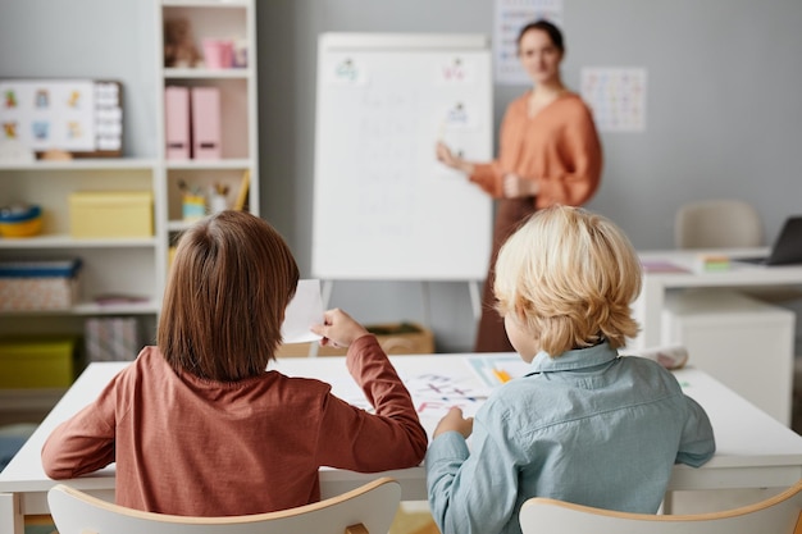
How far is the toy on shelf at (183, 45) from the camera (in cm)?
426.6
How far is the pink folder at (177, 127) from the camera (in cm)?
415.2
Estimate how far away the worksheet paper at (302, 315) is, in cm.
179.2
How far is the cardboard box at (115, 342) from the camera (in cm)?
430.1
